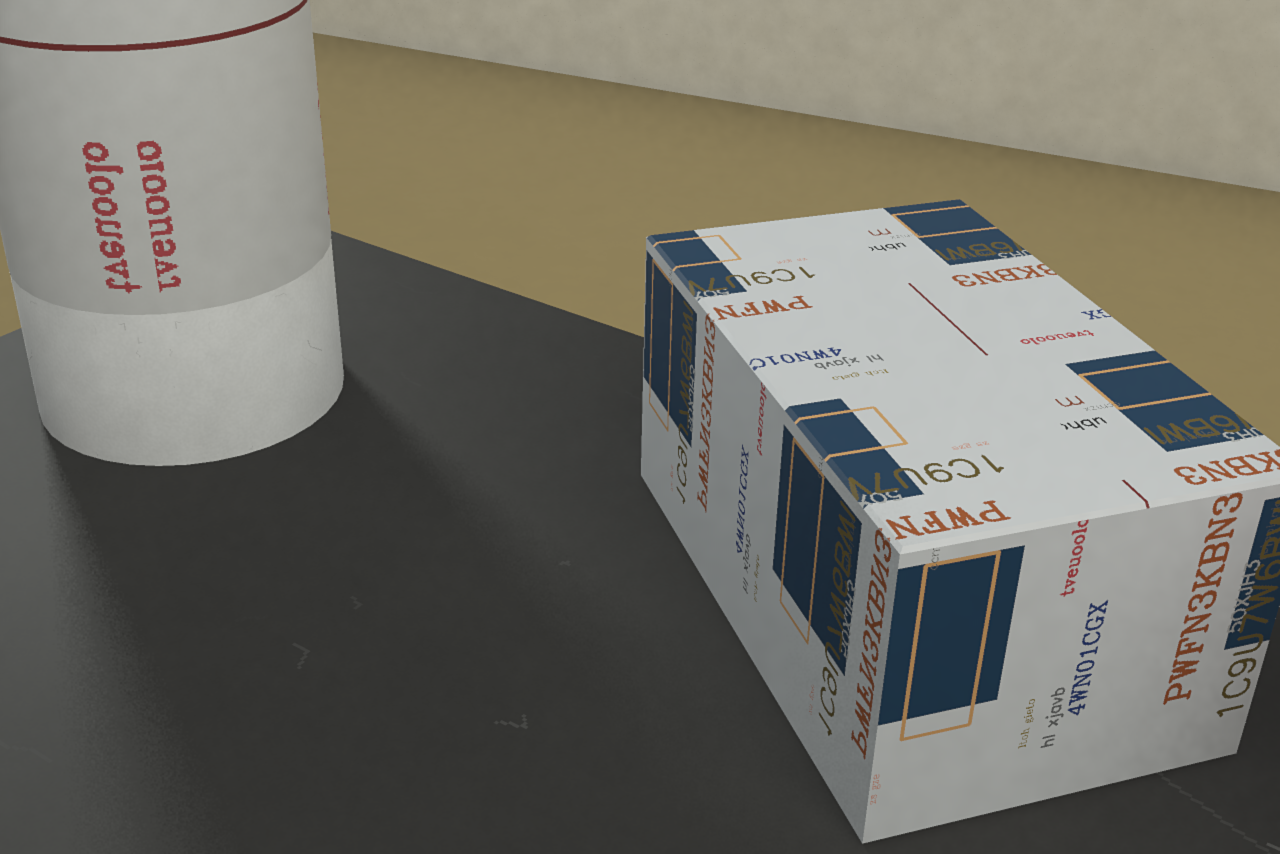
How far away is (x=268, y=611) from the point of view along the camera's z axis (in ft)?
1.04

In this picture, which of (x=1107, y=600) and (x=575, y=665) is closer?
(x=1107, y=600)

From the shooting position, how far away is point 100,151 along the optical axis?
32.3cm

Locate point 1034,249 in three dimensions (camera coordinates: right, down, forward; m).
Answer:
(0.686, -0.309, 2.668)

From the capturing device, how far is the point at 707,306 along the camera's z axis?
0.30 metres

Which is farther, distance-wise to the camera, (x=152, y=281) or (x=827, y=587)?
(x=152, y=281)

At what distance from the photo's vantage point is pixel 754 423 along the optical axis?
0.28 meters

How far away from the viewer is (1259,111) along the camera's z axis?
286.7 cm

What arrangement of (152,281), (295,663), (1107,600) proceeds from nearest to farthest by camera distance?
(1107,600)
(295,663)
(152,281)

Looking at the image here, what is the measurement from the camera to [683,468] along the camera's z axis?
330 millimetres

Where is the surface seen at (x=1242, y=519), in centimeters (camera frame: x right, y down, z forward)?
(9.9, 1.5, 25.3)

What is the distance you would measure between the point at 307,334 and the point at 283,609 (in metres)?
0.08

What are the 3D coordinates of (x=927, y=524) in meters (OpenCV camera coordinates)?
(0.045, 0.015, 0.238)

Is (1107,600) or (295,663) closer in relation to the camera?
(1107,600)

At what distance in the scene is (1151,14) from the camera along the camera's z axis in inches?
112.85

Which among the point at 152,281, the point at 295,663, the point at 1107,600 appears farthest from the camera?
the point at 152,281

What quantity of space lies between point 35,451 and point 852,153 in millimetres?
2798

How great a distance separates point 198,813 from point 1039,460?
0.16 metres

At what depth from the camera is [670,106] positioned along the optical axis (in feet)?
10.73

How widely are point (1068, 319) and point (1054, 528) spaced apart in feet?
0.24

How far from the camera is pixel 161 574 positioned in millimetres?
327

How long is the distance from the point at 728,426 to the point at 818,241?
0.180 ft

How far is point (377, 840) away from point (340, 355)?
0.535 ft
